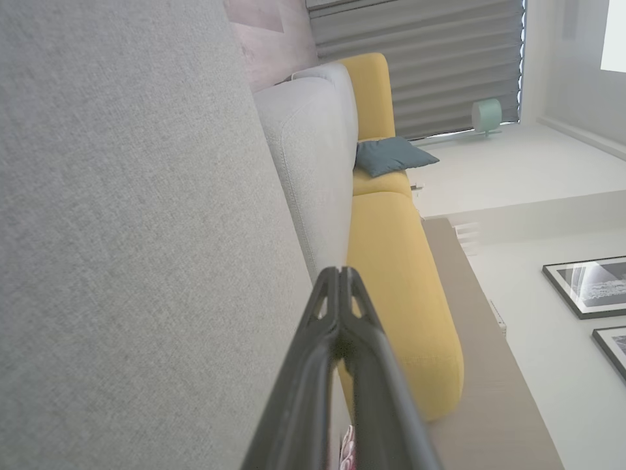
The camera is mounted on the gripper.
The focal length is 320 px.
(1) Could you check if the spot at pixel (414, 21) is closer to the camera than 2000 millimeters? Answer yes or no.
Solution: no
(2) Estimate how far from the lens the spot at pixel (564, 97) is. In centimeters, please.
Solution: Relative to the camera, the spot at pixel (564, 97) sits at a depth of 296.6 centimeters.
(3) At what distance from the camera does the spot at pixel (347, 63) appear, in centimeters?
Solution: From where the picture was taken, the spot at pixel (347, 63) is about 268.0 centimeters away.
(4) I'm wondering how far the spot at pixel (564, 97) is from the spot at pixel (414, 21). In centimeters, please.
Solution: From the spot at pixel (414, 21) to the spot at pixel (564, 97) it is 167.4 centimeters.
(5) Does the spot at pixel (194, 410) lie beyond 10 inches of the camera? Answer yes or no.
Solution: no
